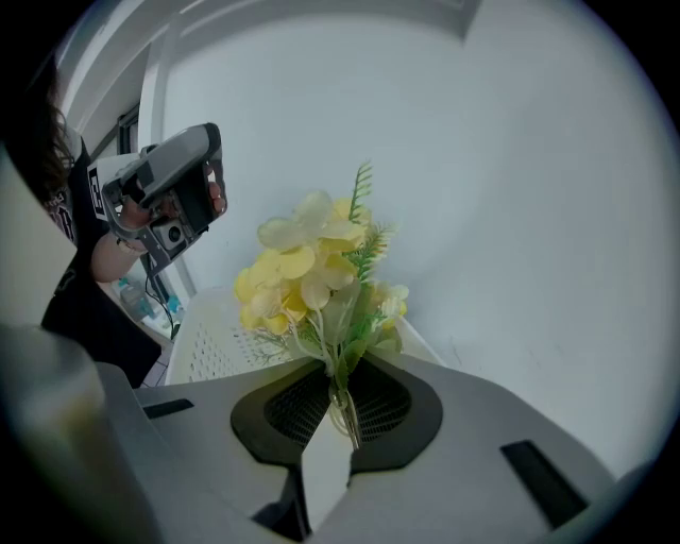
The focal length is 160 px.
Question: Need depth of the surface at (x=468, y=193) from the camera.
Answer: 27.1 centimeters.

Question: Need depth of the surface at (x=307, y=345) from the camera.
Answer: 9.6 centimeters.

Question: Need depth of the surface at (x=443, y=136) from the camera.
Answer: 27.4 centimeters.

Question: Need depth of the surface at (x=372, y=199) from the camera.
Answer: 37.0 centimeters.

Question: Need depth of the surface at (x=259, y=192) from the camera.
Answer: 38.8 centimeters.

